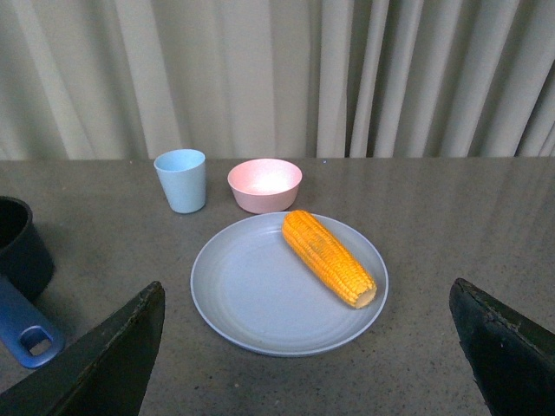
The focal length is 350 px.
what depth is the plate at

40.2 cm

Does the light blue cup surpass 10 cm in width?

no

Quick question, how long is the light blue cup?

10.5 cm

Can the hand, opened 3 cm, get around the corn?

no

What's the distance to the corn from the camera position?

41.3 cm

